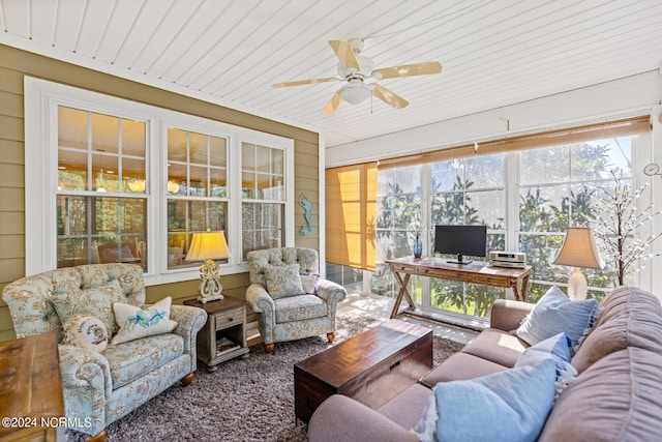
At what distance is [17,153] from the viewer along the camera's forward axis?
234 cm

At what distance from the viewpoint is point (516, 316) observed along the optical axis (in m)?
2.48

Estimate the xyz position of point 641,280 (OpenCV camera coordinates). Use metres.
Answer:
(2.94, 0.56, 2.89)

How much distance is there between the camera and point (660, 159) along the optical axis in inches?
107

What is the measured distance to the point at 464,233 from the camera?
3746 millimetres

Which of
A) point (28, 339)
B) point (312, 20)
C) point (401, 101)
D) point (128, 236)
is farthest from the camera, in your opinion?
point (128, 236)

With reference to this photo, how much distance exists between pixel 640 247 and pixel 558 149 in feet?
4.15

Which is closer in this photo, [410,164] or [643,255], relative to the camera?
[643,255]

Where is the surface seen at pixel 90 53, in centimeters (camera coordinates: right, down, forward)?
(-197, -137, 250)

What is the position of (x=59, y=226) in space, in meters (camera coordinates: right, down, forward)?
(-2.27, 0.04, 2.55)

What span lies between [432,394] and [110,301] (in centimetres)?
247

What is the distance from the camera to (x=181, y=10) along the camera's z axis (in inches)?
77.3

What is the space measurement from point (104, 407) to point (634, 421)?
8.10 ft

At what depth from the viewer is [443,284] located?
4.28 metres

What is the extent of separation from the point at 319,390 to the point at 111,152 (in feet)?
9.03

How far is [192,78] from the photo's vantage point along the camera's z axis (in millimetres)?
2945

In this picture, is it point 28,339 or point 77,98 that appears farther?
point 77,98

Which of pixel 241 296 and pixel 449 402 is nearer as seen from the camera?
pixel 449 402

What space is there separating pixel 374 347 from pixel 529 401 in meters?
1.38

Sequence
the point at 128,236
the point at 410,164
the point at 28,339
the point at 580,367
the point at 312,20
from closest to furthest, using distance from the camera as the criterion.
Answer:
the point at 580,367 → the point at 28,339 → the point at 312,20 → the point at 128,236 → the point at 410,164

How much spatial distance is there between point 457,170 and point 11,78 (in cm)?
453

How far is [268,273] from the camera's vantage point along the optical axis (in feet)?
11.2

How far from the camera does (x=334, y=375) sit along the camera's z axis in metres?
1.83
